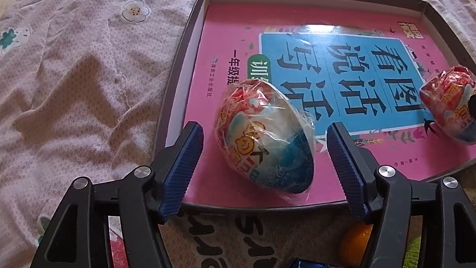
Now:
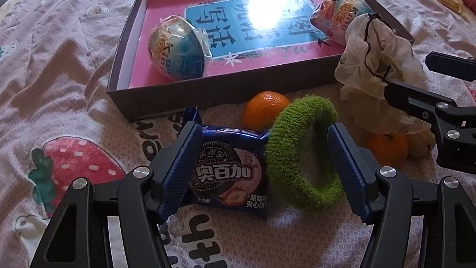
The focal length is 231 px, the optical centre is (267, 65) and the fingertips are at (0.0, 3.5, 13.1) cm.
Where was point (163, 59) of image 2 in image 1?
[246, 166]
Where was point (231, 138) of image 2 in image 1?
out of view
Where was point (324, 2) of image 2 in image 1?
[449, 83]
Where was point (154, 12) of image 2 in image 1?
[214, 29]
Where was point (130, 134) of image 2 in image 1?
[183, 244]
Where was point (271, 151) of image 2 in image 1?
out of view
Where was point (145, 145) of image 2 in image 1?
[206, 264]
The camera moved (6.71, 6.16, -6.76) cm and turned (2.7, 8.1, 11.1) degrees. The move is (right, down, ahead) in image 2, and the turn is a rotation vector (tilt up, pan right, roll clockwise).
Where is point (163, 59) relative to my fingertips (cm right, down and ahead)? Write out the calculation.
In image 1: (246, 166)
Lens distortion: small
With the camera's turn undone = (246, 166) rotated by (-2.7, -8.1, -11.1) degrees = (234, 187)
Shift in y = 187 - 59 = 128 px
Pixels from centre = 187 - 65 = 122 px
Depth = (focal length × move down - pixels from centre × move ahead) / shift = (231 × 6.16 - 122 × (-6.76)) / 128 = (1422.96 - (-824.72)) / 128 = 2247.68 / 128 = 17.6 cm
Right of the camera ≈ -8.5 cm
Down from the camera ≈ -0.5 cm
Offset = (right, down, depth) - fingertips = (-8.5, -0.5, 17.6) - (0.0, 3.5, 13.1) = (-8.5, -4.0, 4.5) cm
Between the fingers? no
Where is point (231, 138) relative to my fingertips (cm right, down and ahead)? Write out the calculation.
In image 1: out of view, so can't triangulate
Depth by eye ≈ 13.0 cm
Right of the camera ≈ -2.1 cm
Down from the camera ≈ 4.3 cm
Offset = (right, down, depth) - fingertips = (-2.1, 4.3, 13.0) - (0.0, 3.5, 13.1) = (-2.1, 0.8, -0.1) cm
Between the fingers? maybe
